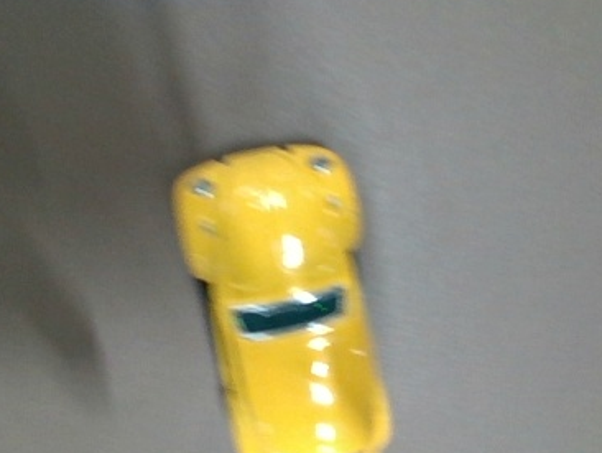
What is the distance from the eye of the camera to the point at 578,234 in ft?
0.647

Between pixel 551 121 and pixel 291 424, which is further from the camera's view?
pixel 551 121

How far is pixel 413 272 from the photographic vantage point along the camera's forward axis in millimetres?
192

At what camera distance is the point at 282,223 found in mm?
161

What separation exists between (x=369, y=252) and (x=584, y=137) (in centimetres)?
7.4

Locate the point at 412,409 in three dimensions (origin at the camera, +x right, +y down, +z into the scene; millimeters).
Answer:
(36, 60, 204)

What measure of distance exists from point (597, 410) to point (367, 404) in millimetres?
98

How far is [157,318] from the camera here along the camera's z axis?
0.184 meters

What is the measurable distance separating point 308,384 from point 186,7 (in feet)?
0.332

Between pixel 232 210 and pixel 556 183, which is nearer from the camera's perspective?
pixel 232 210

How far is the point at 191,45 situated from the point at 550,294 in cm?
13.2

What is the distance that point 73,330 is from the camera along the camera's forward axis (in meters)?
0.182

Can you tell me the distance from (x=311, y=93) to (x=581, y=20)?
0.080 metres

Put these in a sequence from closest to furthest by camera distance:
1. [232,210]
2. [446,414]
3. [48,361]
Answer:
[232,210] → [48,361] → [446,414]

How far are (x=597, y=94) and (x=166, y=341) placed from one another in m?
0.146

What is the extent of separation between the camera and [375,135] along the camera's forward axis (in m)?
0.180

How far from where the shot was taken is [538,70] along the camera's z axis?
0.599ft

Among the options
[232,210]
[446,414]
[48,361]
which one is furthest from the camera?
[446,414]

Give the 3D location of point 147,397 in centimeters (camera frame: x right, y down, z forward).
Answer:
(-4.6, 5.1, 19.0)

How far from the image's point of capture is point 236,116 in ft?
0.570

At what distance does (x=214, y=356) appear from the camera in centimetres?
19.0

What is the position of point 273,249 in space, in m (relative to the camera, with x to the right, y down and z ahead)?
(-0.007, 0.006, 0.161)
